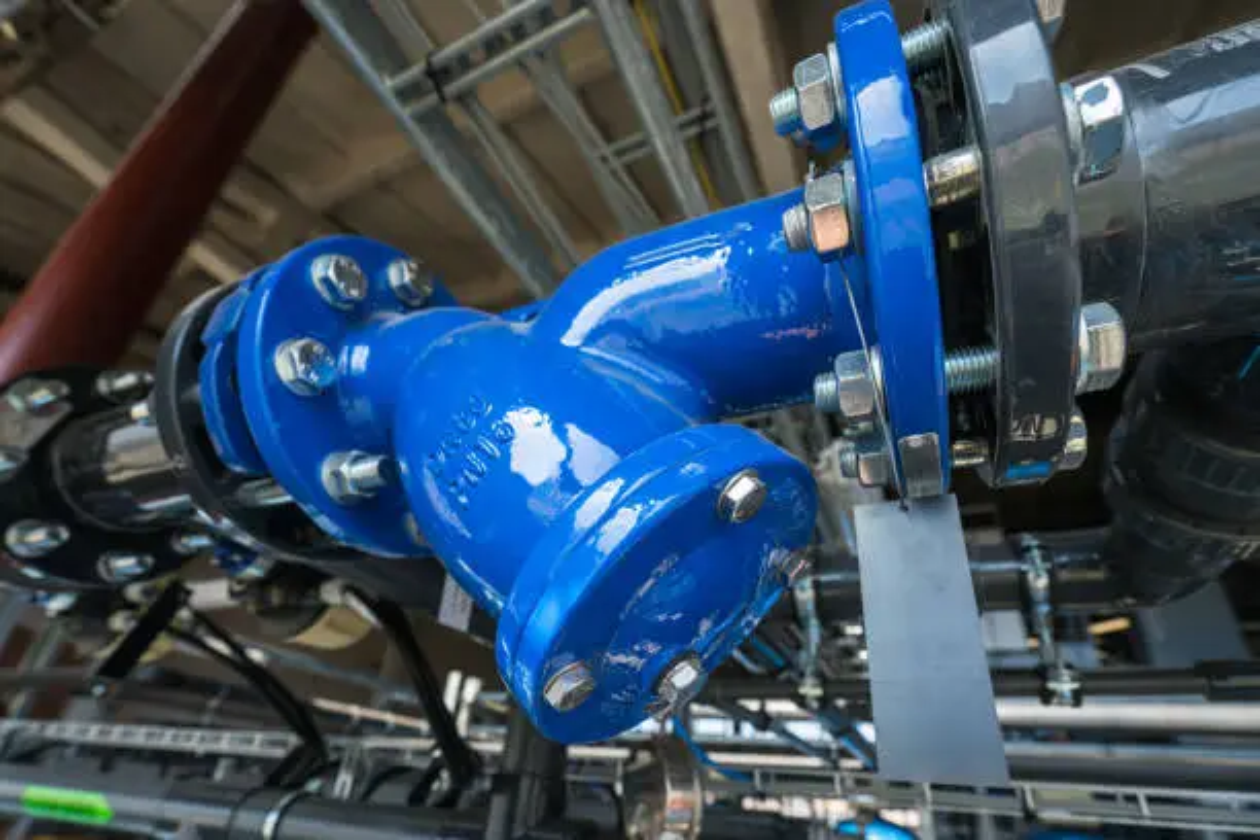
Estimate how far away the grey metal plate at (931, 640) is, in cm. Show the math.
Edges: (912, 501), (943, 784)
True span ≈ 10.8 cm
Apparent span = √((943 − 912)² + (784 − 501)²) = 285 px
Focal length ≈ 690 px
Depth = focal length × true span ÷ apparent span = 690 × 10.8 ÷ 285 = 26.1 cm
